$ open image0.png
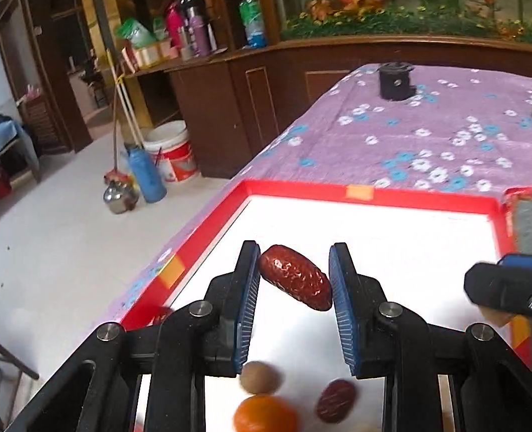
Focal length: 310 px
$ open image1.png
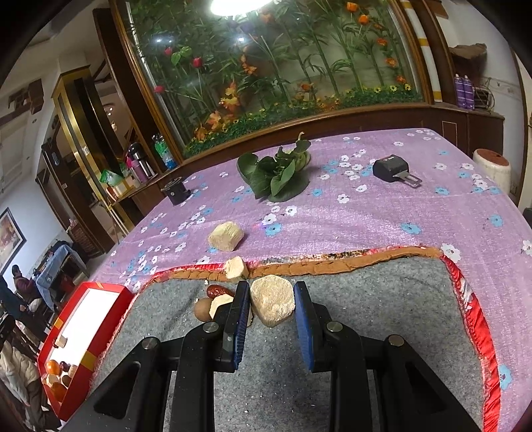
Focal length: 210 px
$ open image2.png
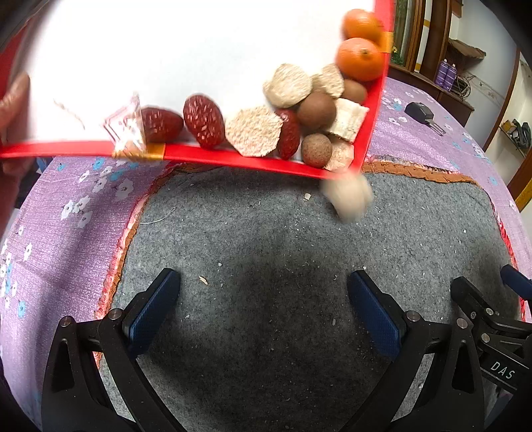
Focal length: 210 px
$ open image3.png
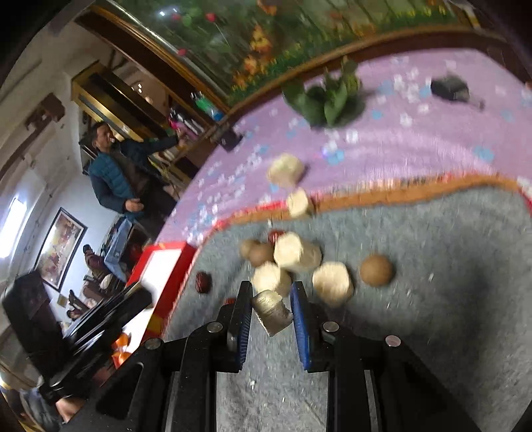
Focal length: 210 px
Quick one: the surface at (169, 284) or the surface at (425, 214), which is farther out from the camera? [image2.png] the surface at (425, 214)
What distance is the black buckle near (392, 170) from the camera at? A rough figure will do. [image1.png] 249 mm
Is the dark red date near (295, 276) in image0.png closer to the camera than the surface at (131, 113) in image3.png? yes
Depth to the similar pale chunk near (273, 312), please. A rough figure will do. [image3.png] 106 mm
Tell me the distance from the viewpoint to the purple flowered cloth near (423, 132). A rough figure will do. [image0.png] 382 mm
